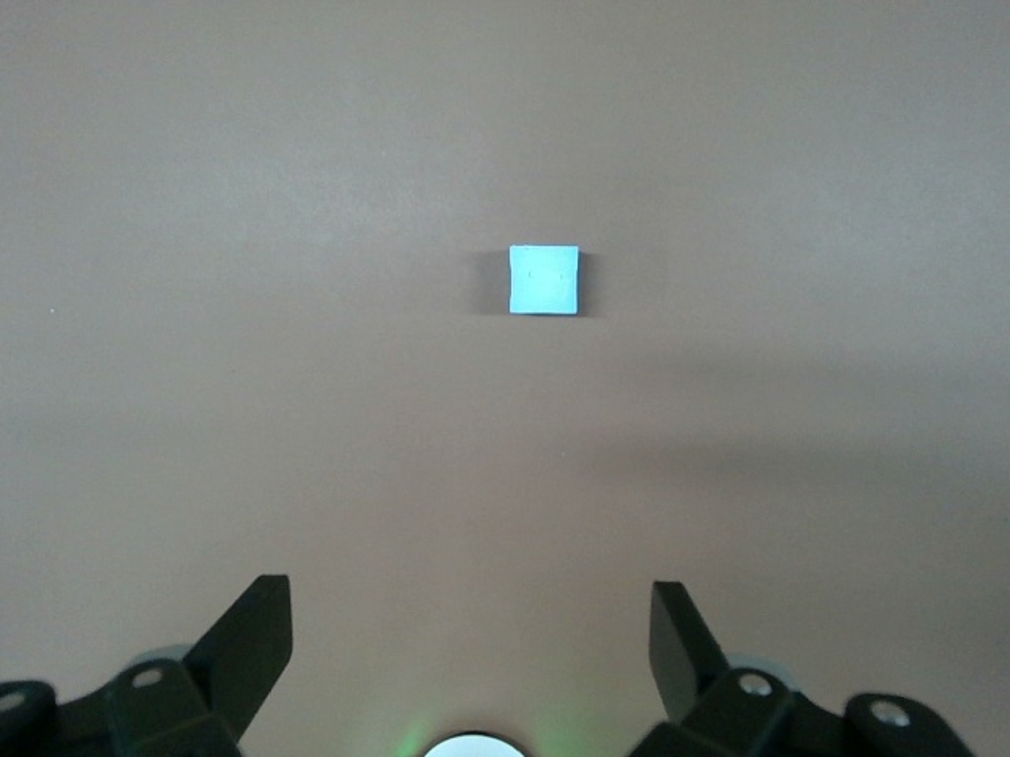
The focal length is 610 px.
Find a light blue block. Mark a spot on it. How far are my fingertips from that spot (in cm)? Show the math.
Where the fingertips would meet: at (471, 616), depth ≈ 16.4 cm
Light blue block: at (545, 272), depth ≈ 54.7 cm
Ahead = object depth - fingertip depth = 54.7 - 16.4 = 38.3 cm
Right of the fingertips ≈ 4.2 cm
Down from the fingertips ≈ -16.4 cm
Straight-line distance = √(ahead² + right² + down²) = √(38.3² + 4.2² + (-16.4)²) = 41.9 cm
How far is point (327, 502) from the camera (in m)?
0.657
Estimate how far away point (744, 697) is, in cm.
10.2
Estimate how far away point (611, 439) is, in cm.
63.2
